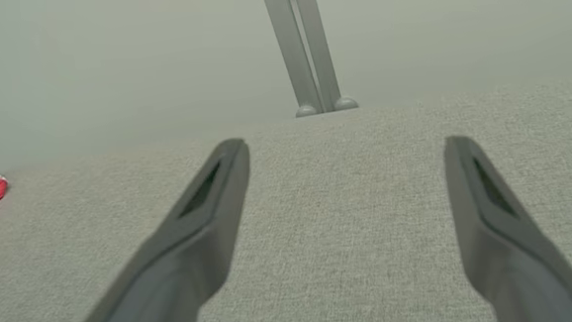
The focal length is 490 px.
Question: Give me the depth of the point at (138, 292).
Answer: approximately 7.5cm

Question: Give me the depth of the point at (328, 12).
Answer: approximately 73.1cm

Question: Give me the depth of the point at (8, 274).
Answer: approximately 39.7cm

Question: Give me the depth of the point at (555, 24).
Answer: approximately 66.2cm

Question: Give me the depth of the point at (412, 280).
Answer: approximately 26.7cm

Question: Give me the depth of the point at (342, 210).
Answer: approximately 33.3cm

